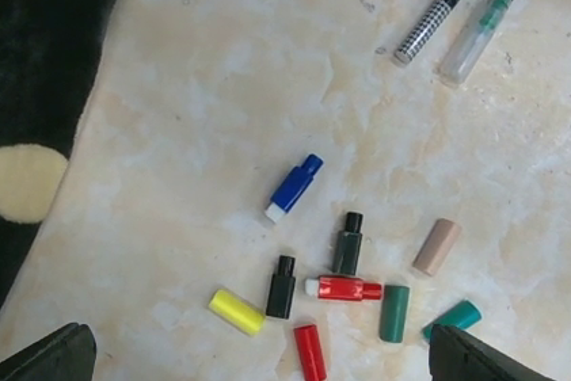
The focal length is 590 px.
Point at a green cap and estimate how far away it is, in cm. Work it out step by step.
Position in the image: (395, 297)
Opposite edges: (390, 342), (397, 284)
Apparent size = √((397 − 390)² + (342 − 284)²) = 58 px
True size ≈ 3.1 cm
Distance = focal length × true size ÷ apparent size = 590 × 3.1 ÷ 58 = 31.5 cm
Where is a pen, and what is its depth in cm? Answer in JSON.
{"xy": [475, 37], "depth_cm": 30.6}
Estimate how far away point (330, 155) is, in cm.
31.9
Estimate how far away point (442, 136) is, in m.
0.315
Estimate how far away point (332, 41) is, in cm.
31.6
